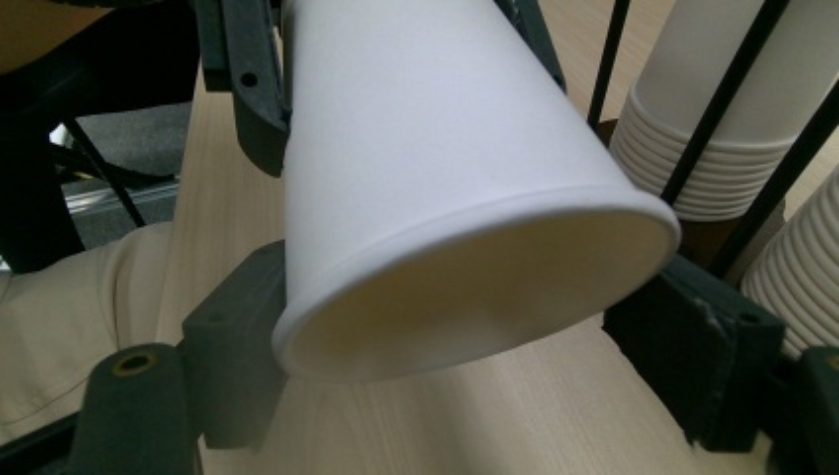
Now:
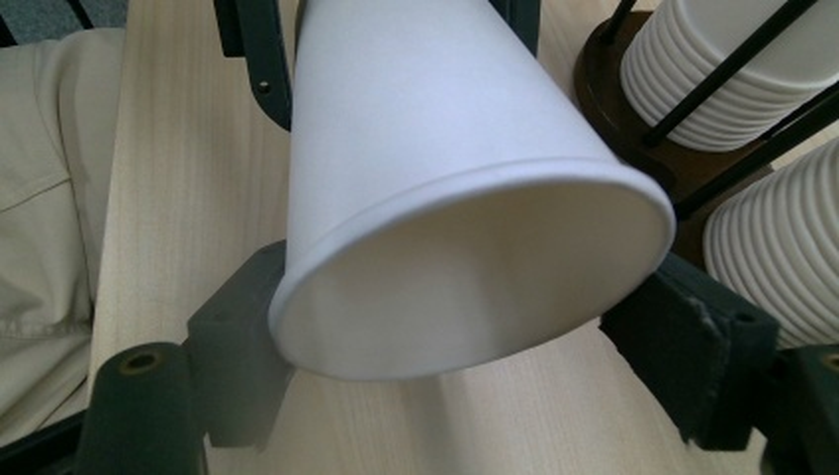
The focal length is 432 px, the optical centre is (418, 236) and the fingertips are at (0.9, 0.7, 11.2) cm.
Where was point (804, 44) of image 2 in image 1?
[756, 110]
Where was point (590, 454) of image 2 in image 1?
out of view
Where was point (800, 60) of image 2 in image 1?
[760, 123]
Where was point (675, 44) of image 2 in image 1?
[647, 136]
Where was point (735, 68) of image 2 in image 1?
[704, 141]
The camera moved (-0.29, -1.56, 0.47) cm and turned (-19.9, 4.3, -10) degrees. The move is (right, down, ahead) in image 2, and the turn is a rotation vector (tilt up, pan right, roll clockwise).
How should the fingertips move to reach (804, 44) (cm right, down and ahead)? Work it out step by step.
Same point in image 1: (756, 110)
Lens distortion: small
Corrected for the turn = (756, 110) rotated by (19.9, -4.3, 10) degrees = (783, 5)
Shift in y = 5 - 44 = -39 px
Pixels from centre = 5 - 236 = -231 px
Depth = (focal length * move down - pixels from centre * move ahead) / shift = (432 * (-1.56) - (-231) * 0.47) / (-39) = (-673.92 - (-108.57)) / (-39) = -565.35 / (-39) = 14.5 cm
Right of the camera: about 13.1 cm
Down from the camera: about -6.5 cm
From the fingertips = (right, down, depth) - fingertips = (13.1, -6.5, 14.5) - (0.9, 0.7, 11.2) = (12.2, -7.2, 3.3) cm
Is that point where the fingertips would close? no
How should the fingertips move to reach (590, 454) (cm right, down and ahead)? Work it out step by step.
Same point in image 1: out of view, so can't triangulate
Estimated depth: about 15.5 cm
Right of the camera = (x - centre x) * depth / focal length = (590 - 418) * 15.5 / 432 = 6.2 cm
Down from the camera = (y - centre y) * depth / focal length = (454 - 236) * 15.5 / 432 = 7.8 cm
From the fingertips = (right, down, depth) - fingertips = (6.2, 7.8, 15.5) - (0.9, 0.7, 11.2) = (5.3, 7.1, 4.3) cm
Is that point where the fingertips would close? no
